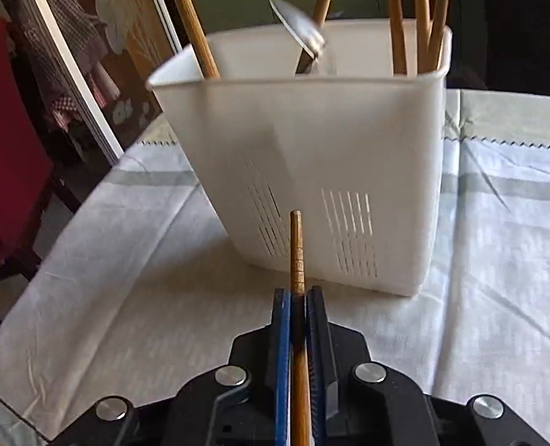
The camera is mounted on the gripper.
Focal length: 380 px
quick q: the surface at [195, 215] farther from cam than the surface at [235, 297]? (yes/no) Yes
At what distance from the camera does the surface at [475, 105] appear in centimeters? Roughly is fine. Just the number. 32
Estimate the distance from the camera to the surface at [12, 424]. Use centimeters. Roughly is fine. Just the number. 21
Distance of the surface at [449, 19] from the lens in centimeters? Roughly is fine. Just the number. 142
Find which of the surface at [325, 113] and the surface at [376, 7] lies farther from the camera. surface at [376, 7]
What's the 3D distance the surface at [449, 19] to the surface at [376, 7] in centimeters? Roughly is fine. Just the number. 36
